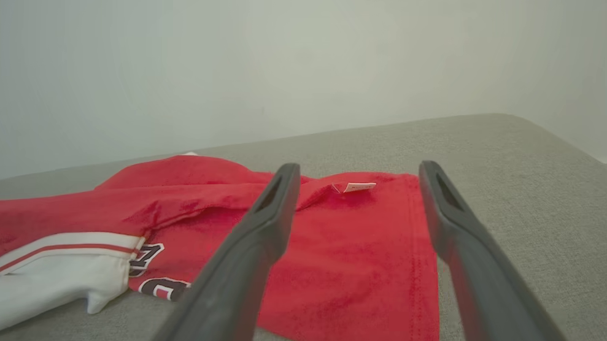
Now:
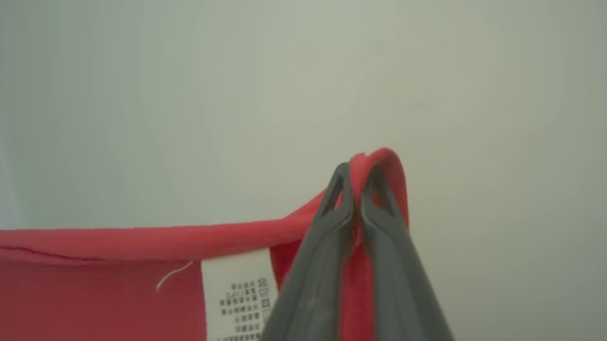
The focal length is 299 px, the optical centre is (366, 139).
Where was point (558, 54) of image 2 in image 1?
out of view
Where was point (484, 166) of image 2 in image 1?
out of view
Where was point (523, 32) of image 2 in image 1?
out of view
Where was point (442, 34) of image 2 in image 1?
out of view
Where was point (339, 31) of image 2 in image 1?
out of view
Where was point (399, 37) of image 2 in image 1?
out of view
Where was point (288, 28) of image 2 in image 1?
out of view
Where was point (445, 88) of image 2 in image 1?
out of view
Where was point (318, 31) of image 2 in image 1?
out of view
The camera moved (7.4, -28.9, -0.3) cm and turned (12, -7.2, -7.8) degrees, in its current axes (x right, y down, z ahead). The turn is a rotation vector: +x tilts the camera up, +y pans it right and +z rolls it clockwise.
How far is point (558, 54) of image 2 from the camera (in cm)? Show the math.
Same point in image 1: out of view, so can't triangulate
Depth by eye ≈ 40.8 cm
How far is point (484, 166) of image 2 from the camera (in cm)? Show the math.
Same point in image 1: out of view, so can't triangulate
Depth by eye ≈ 48.7 cm
